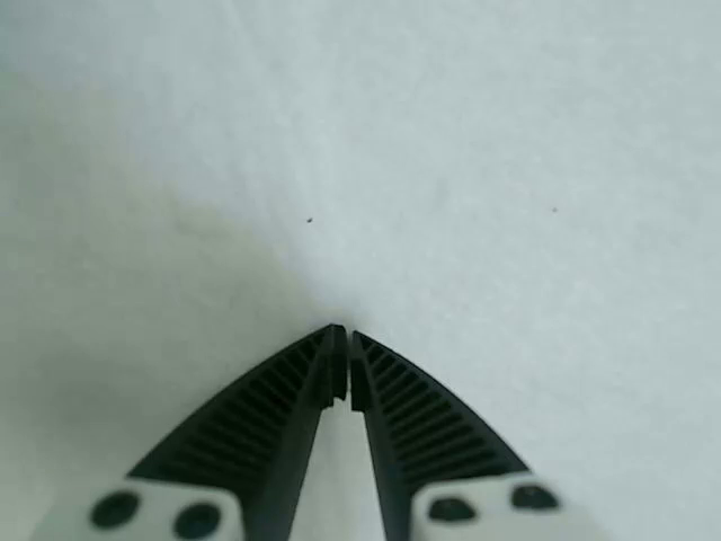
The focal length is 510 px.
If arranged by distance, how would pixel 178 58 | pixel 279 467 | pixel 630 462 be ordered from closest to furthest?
pixel 279 467 → pixel 178 58 → pixel 630 462

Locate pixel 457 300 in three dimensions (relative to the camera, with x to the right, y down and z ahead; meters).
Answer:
(0.021, 0.007, 0.123)

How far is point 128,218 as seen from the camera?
4.40 inches

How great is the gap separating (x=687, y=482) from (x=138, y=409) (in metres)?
0.147

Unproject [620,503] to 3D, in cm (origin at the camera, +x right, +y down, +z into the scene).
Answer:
(6.8, 6.4, 14.0)

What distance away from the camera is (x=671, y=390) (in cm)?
13.4

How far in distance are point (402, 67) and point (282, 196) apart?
0.039 meters

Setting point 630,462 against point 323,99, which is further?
point 630,462

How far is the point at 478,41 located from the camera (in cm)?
11.1

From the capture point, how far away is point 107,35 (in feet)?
0.341

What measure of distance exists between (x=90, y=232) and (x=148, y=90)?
3.3 cm

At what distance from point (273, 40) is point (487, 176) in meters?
0.055

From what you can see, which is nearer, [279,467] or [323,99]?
[279,467]

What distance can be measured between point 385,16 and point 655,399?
11.6 centimetres

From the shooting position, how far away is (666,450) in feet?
0.451

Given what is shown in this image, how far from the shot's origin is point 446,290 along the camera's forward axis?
0.400ft

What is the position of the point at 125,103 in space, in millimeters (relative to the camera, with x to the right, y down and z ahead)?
(-51, -35, 107)

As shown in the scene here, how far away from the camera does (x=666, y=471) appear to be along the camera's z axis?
0.139 metres

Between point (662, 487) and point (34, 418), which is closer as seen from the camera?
point (34, 418)

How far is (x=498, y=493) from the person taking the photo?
0.077 meters

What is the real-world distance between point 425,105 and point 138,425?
10.1 centimetres

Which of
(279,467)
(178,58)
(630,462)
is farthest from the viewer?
(630,462)

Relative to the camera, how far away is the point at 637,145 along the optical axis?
119 mm
